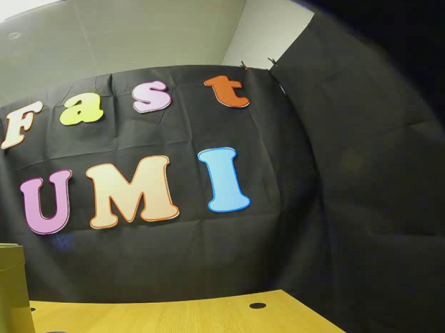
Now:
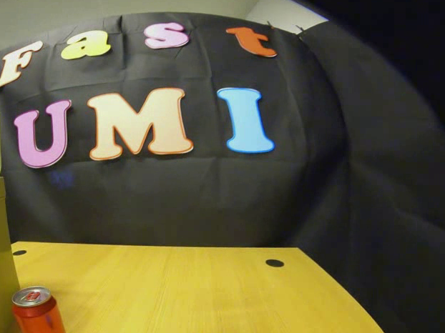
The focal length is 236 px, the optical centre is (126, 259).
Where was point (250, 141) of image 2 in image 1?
[228, 200]
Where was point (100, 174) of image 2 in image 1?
[99, 240]
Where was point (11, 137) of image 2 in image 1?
[18, 202]
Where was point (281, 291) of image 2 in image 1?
[265, 327]
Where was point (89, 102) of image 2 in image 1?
[87, 172]
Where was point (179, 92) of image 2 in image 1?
[165, 159]
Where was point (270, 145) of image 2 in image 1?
[246, 201]
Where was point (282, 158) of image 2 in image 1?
[258, 211]
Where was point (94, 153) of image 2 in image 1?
[93, 223]
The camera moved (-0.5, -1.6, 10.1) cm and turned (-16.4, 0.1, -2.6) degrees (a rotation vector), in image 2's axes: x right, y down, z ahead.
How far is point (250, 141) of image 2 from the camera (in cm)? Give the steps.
In image 1: (228, 200)
Lens distortion: too large to triangulate
Estimated depth ≈ 60.0 cm
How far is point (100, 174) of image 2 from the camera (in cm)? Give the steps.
In image 1: (99, 240)
Lens distortion: too large to triangulate
Estimated depth ≈ 79.0 cm
